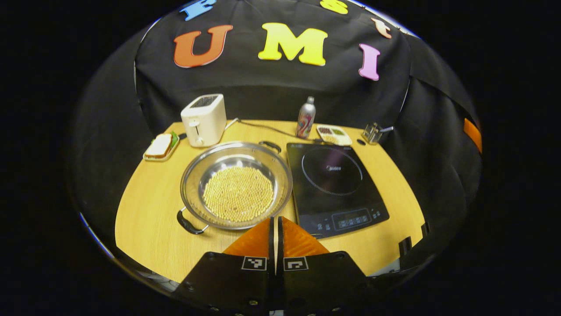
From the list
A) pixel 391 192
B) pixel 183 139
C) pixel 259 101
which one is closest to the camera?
pixel 391 192

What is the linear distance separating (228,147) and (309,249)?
358 mm

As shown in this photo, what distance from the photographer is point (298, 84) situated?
61.5 cm

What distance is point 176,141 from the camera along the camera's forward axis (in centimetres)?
44.9

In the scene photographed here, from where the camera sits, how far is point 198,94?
1.878 feet

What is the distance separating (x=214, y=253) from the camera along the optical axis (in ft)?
0.21

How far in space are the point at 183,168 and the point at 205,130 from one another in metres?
0.16

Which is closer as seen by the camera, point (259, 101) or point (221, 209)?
point (221, 209)

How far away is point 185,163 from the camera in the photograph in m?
0.40

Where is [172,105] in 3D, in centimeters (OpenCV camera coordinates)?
(-61.0, -35.2, 56.7)

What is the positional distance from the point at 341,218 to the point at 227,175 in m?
0.32

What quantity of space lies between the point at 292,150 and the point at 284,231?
0.33 metres

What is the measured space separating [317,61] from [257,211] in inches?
30.74

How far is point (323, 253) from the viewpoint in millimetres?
75

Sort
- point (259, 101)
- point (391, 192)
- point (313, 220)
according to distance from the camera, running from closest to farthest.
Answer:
point (313, 220) < point (391, 192) < point (259, 101)

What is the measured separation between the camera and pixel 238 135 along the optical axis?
0.55 meters

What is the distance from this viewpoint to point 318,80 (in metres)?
0.61

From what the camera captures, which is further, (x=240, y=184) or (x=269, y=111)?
(x=269, y=111)

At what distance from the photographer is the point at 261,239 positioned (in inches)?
3.90

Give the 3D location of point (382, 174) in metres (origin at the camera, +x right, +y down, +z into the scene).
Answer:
(0.378, 0.060, 0.417)

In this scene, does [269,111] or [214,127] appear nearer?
[214,127]

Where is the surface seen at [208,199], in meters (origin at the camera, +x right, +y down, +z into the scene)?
(-0.184, 0.116, 0.317)

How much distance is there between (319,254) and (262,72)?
74.4 cm
